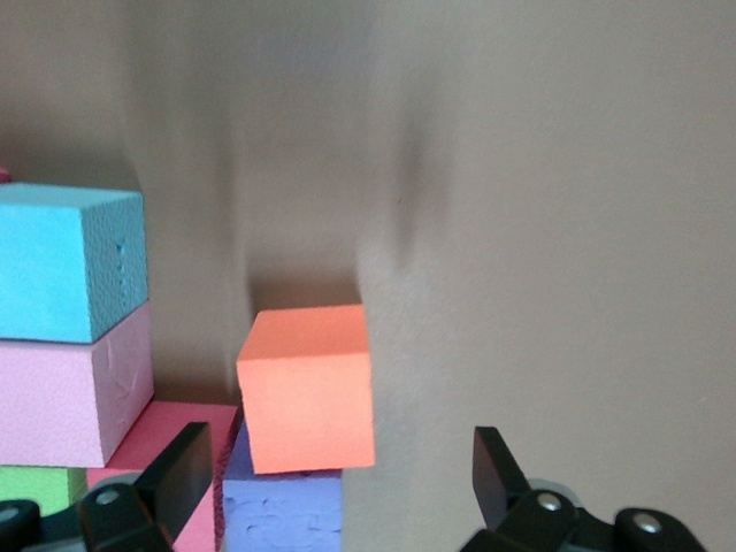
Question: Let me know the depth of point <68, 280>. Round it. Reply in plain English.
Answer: Point <68, 280> sits about 18 cm away.

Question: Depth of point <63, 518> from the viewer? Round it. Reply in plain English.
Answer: Point <63, 518> sits about 10 cm away.

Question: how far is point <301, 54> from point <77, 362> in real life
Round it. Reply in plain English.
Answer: The distance is about 17 cm.

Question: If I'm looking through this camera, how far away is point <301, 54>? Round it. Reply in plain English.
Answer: That's 21 cm.

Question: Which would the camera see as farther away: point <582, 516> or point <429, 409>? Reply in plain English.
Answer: Point <429, 409> is farther.

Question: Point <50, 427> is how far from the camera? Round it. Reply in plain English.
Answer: That's 20 cm.

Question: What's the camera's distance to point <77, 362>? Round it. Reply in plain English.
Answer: The camera is 19 cm from point <77, 362>.

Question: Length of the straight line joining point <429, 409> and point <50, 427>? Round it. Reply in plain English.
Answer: ~20 cm

